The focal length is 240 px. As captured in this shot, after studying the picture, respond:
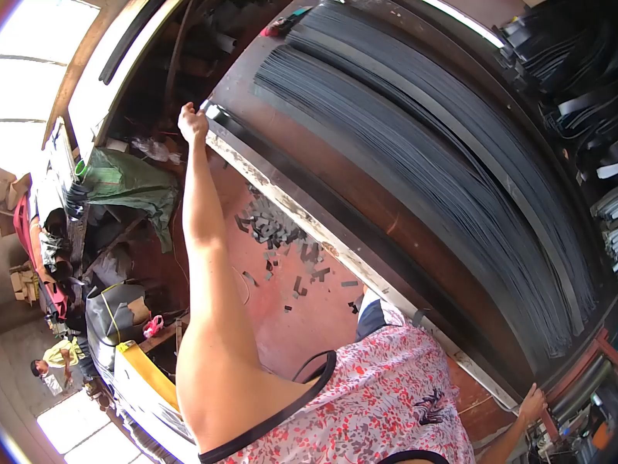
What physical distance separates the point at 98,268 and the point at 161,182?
1227mm

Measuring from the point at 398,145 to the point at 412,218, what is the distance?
0.163 metres

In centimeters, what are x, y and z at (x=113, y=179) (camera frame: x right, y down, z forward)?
(-133.1, -36.0, 117.8)

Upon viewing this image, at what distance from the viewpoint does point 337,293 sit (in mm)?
1420

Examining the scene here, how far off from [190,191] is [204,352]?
29.2 cm

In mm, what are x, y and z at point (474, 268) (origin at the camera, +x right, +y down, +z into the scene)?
(389, 86, 456)

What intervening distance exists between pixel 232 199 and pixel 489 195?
1475 millimetres

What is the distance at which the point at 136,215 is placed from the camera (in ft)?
5.279

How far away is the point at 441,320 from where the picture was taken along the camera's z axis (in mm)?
504

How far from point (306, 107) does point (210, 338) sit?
51.3 cm

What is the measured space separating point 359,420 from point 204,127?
0.560 m

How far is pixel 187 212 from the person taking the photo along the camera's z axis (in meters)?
0.353

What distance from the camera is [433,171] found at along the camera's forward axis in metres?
0.450

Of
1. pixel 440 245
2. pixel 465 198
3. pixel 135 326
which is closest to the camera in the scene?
pixel 465 198

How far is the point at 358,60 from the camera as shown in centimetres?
44.5

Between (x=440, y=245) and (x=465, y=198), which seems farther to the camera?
(x=440, y=245)

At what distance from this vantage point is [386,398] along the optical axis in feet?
0.681

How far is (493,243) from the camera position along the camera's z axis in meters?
0.424

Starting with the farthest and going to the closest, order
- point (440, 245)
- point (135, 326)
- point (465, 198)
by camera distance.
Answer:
1. point (135, 326)
2. point (440, 245)
3. point (465, 198)

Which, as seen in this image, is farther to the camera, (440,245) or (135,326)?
(135,326)

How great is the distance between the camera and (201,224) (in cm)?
34.4

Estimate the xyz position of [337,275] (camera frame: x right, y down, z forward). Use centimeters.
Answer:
(16.9, 25.9, 141.5)
